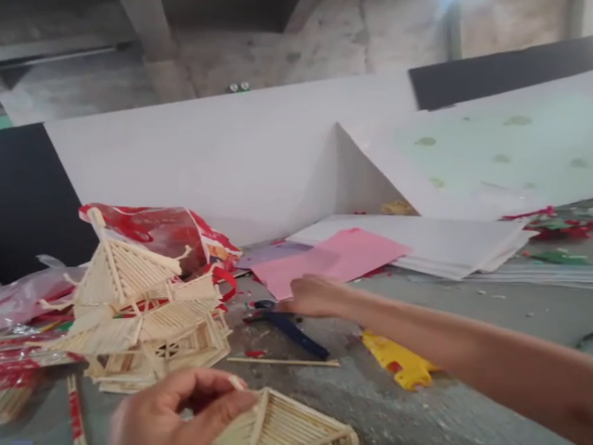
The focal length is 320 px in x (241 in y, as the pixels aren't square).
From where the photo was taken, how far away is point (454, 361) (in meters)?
0.256

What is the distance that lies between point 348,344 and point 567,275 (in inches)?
14.62

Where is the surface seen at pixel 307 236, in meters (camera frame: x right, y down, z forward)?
(0.029, 0.053, 0.903)

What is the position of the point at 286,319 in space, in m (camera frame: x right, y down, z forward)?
(-0.015, 0.199, 0.474)

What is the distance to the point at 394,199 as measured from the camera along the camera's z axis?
3.426 feet

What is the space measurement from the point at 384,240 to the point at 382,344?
1.236 feet

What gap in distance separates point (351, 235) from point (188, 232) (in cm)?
38.1

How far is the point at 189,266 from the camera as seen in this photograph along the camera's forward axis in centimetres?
71.9

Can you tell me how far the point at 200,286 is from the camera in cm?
44.9

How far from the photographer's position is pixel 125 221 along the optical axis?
64.3 cm

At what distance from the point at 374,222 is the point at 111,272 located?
0.681 meters

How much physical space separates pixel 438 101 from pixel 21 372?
1.365m

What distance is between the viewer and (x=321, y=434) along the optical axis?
0.266m

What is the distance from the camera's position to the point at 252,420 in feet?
0.933

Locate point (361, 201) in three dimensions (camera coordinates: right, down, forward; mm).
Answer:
(208, -88, 1090)

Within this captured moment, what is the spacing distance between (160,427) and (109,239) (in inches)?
11.23

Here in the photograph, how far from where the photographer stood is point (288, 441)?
261mm

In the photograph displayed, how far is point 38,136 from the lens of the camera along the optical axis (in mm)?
812
